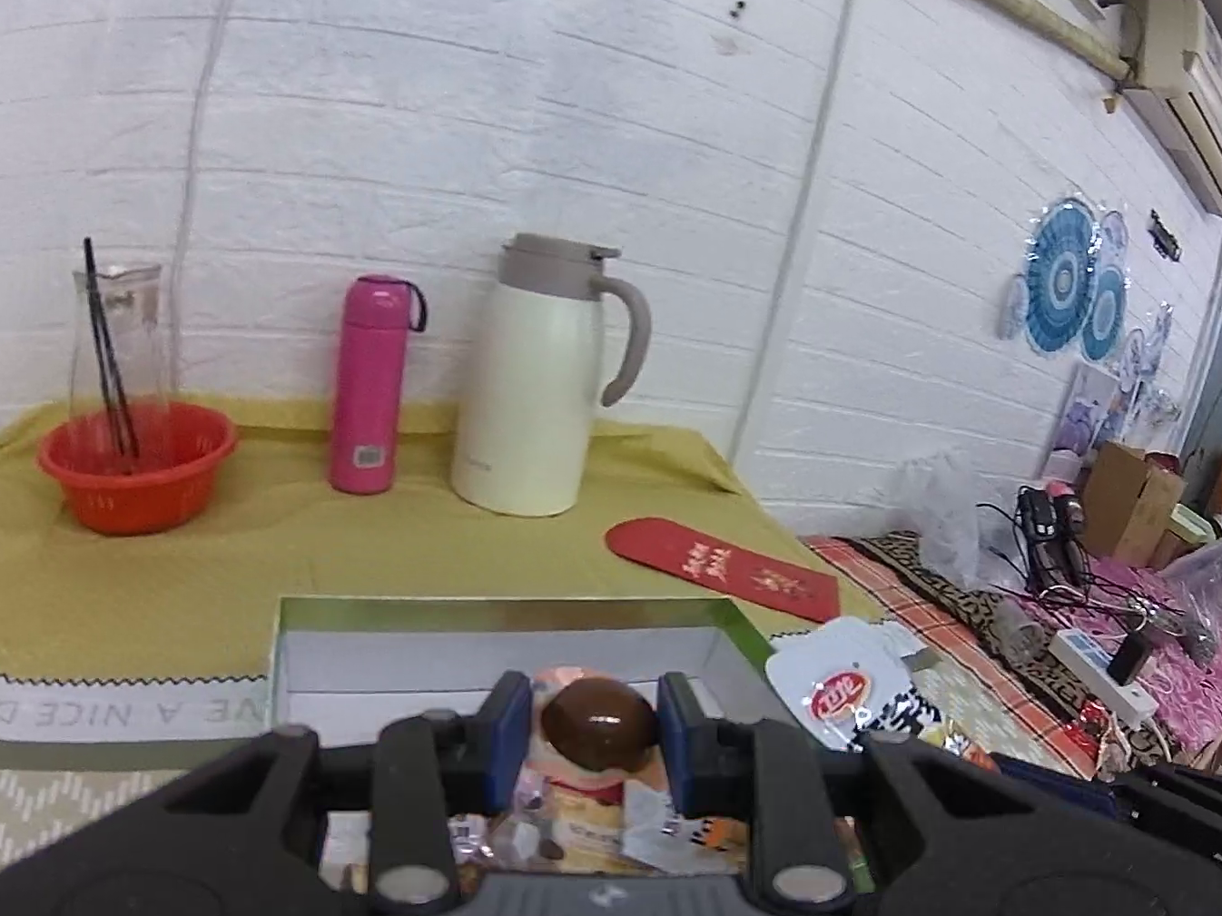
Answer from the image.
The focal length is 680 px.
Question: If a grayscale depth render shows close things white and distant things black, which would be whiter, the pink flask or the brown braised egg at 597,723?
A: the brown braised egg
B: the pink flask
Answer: A

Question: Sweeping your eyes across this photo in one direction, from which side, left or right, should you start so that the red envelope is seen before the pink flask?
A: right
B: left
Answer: A

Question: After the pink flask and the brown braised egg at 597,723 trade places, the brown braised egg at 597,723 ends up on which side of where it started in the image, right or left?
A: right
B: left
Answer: B

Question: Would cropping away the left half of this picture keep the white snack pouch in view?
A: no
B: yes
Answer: B

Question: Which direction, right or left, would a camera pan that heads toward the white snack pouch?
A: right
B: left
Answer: A

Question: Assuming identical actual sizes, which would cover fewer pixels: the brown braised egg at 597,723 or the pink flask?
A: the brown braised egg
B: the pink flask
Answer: B

